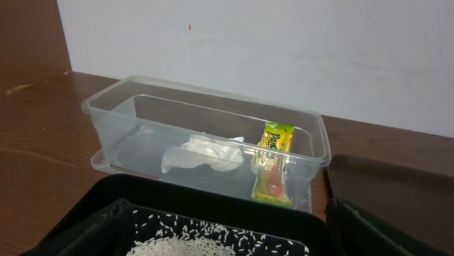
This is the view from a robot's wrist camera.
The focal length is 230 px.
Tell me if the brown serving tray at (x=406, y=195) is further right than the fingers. yes
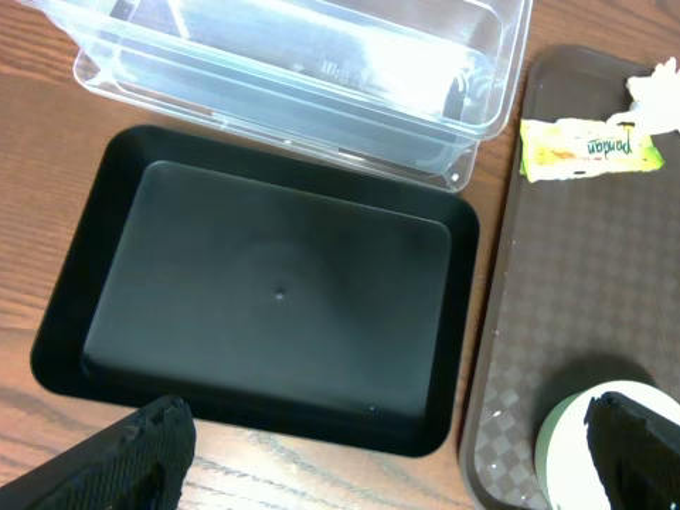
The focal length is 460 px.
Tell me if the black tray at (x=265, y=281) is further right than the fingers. no
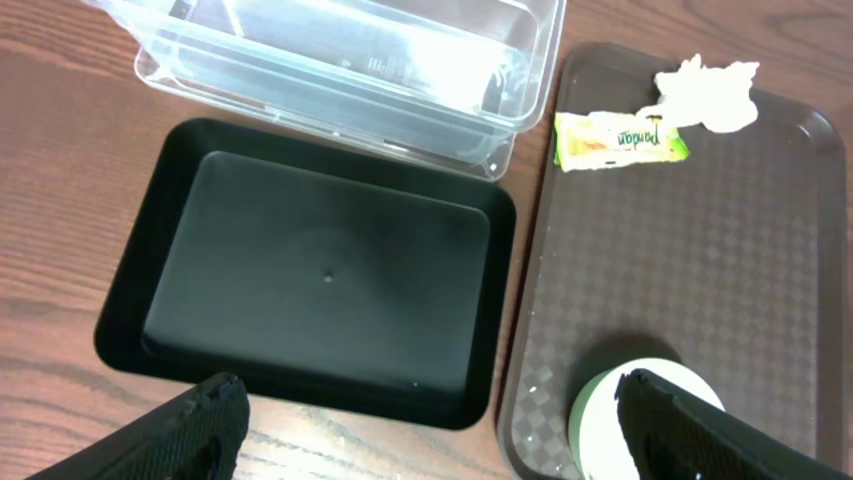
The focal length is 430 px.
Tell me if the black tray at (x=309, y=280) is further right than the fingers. no
